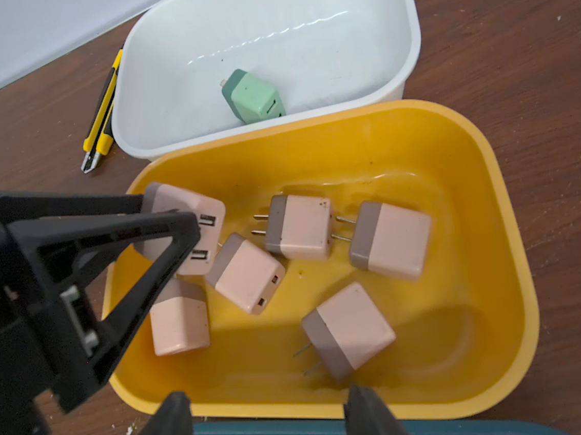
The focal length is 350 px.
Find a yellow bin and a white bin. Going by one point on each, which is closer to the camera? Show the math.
Yellow bin: at (401, 152), depth ≈ 24.6 cm
White bin: at (311, 19), depth ≈ 33.4 cm
Depths: 24.6 < 33.4
Closer: yellow bin
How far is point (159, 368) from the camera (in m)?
0.250
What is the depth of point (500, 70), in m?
0.285
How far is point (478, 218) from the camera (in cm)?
20.8
